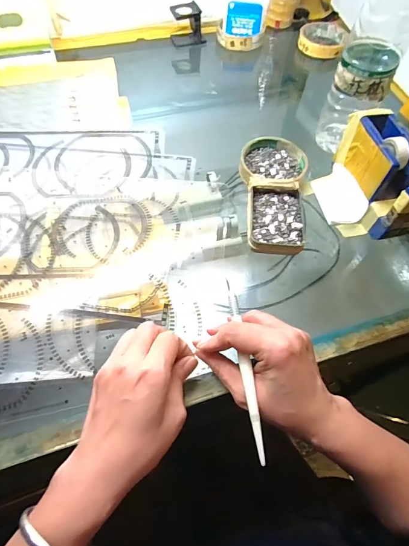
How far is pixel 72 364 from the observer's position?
308 millimetres

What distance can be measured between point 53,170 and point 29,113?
0.403ft

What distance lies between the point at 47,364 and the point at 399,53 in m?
0.49

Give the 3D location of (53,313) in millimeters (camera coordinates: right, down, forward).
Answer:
(-141, 38, 322)

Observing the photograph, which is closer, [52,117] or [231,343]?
[231,343]

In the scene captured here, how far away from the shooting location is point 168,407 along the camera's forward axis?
258 mm

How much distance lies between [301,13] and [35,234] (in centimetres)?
65.8

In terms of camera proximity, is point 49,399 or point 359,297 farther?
point 359,297

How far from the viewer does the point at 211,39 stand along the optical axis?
647 mm

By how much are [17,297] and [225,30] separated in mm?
569

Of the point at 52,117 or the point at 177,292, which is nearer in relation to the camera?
the point at 177,292

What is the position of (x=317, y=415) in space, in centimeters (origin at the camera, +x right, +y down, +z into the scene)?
(8.8, 11.1, 26.6)

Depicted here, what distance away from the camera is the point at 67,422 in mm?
295

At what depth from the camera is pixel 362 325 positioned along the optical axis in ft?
1.15

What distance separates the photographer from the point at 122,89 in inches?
28.96

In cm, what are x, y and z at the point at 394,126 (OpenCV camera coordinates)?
(21.4, -16.4, 39.1)

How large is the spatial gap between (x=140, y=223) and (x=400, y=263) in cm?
47.3

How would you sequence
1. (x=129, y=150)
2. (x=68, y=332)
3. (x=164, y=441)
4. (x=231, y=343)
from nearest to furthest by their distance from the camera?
1. (x=164, y=441)
2. (x=231, y=343)
3. (x=68, y=332)
4. (x=129, y=150)

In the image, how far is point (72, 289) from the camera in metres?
0.33

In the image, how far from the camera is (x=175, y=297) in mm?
344

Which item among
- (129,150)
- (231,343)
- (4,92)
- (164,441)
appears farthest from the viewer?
(4,92)

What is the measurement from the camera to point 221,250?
0.37 meters

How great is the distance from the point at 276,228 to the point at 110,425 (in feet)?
0.86
